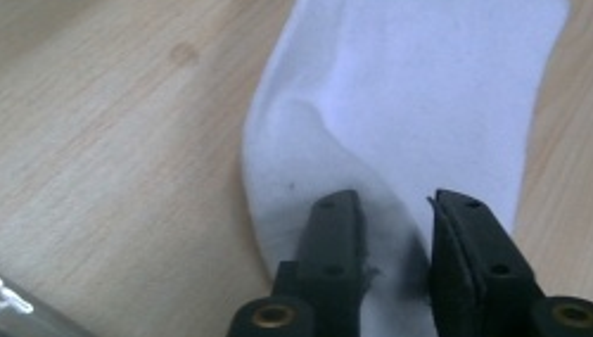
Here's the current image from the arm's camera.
Of pixel (340, 62) and pixel (13, 188), the camera is closer to pixel (13, 188).
Pixel (338, 202) appears at a camera distance of nine centimetres.
Checking pixel (34, 274) against pixel (193, 32), the one with less depth is pixel (34, 274).
Measured in 3D, the distance from pixel (209, 297) to pixel (13, 188) is four centimetres.
Pixel (340, 62) and pixel (338, 202) are four centimetres apart.
